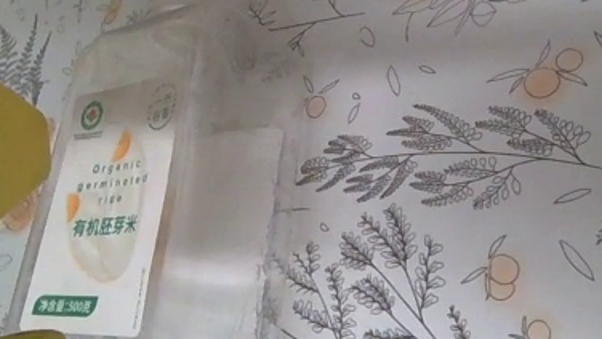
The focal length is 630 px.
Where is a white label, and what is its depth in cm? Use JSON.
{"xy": [90, 277], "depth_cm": 20.0}
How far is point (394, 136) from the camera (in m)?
0.222
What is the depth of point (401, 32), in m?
0.236
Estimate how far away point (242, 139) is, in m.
0.258
